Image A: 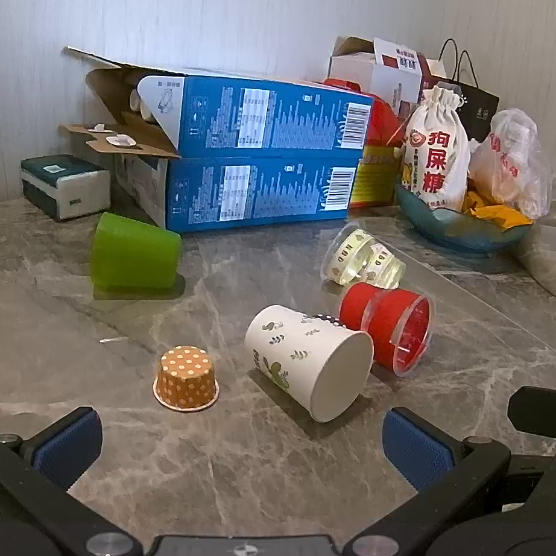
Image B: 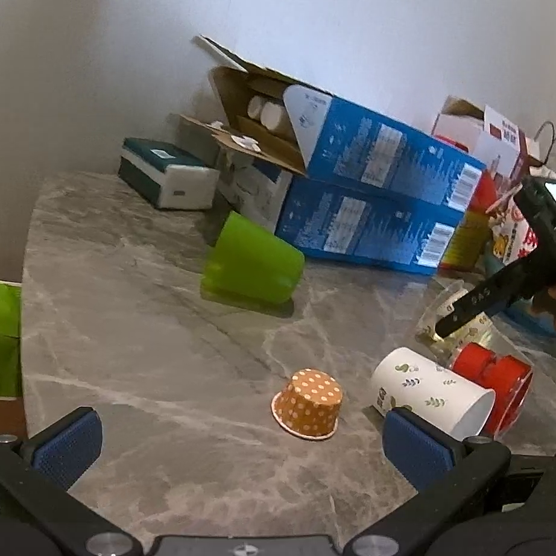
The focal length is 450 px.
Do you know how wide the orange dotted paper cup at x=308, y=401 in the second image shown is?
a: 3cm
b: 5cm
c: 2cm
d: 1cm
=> b
